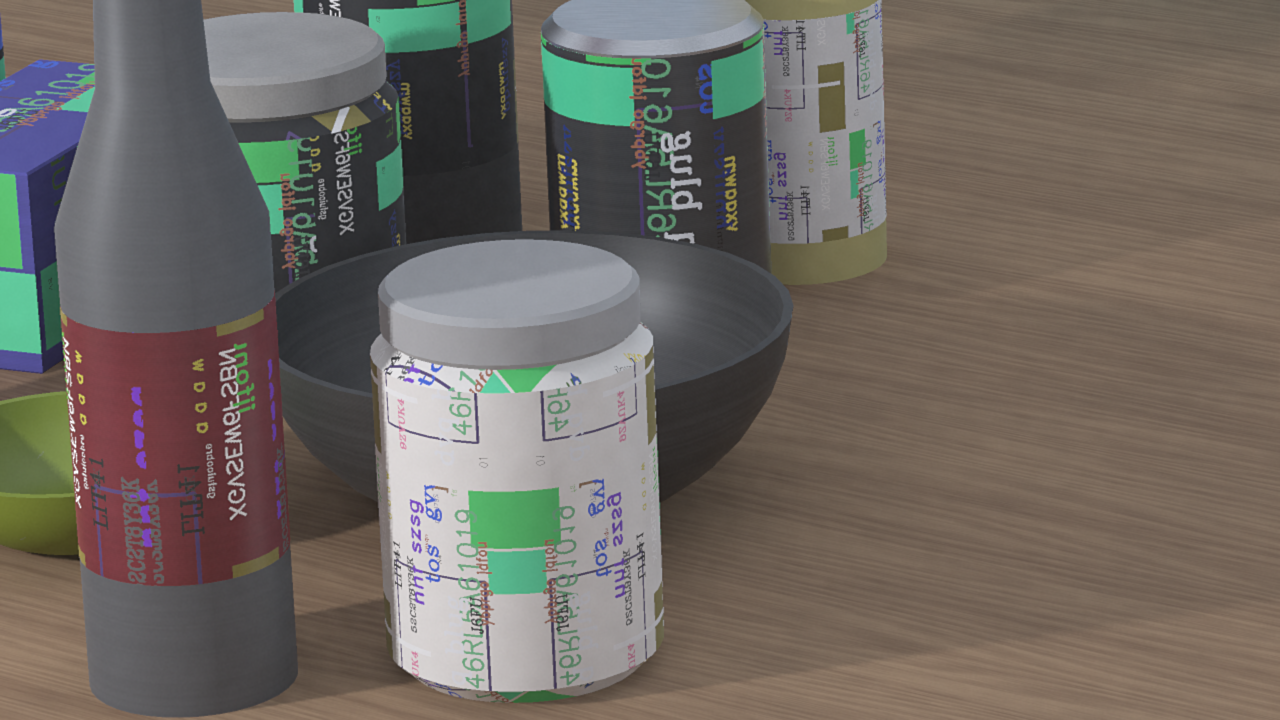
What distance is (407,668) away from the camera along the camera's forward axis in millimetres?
1537

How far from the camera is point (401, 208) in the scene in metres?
1.779

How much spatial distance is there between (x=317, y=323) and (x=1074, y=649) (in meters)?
0.291

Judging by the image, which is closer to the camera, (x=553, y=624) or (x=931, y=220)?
(x=553, y=624)

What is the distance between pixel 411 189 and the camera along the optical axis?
73.64 inches

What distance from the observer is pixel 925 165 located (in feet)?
6.533

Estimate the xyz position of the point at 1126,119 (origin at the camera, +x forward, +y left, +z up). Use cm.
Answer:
(203.6, -18.3, 9.1)

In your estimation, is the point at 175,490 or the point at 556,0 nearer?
the point at 175,490

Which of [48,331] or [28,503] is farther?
[48,331]

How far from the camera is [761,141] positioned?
179.7 cm

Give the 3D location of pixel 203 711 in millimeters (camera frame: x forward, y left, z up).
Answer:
(1527, 123, -99)

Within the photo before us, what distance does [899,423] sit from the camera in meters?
1.733

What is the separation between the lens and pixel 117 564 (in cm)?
151.7

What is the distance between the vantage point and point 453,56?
6.100 feet

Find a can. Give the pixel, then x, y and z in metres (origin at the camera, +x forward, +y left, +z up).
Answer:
(659, 122), at (1.769, -0.006, 0.078)

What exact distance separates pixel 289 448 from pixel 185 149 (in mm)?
263

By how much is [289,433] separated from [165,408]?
249mm

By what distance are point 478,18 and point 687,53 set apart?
0.123 metres
